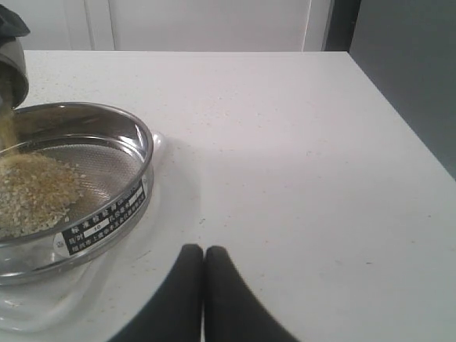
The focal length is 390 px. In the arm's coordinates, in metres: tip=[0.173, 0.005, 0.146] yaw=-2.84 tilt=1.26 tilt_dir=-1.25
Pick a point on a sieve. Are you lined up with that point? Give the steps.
Sieve: at (99, 139)
Spot straight below the gripper: below the image
Error right in the image ~ -0.119 m
Error up in the image ~ 0.288 m
Image right, in the arm's axes = (cos(yaw), sin(yaw)) = (cos(-2.84), sin(-2.84)) = (-0.955, -0.297)
Image up, in the arm's axes = (-sin(yaw), cos(yaw)) = (0.297, -0.955)
Move = error right * image right + error up * image up = -0.119 * (-0.955, -0.297) + 0.288 * (0.297, -0.955) = (0.199, -0.240) m
Goal = tip + move = (0.173, 0.005) + (0.199, -0.240) = (0.372, -0.235) m
Distance to move = sqrt(0.199**2 + (-0.240)**2) = 0.312 m
Lined up (within 0.02 m)? 0.312 >= 0.02, so no
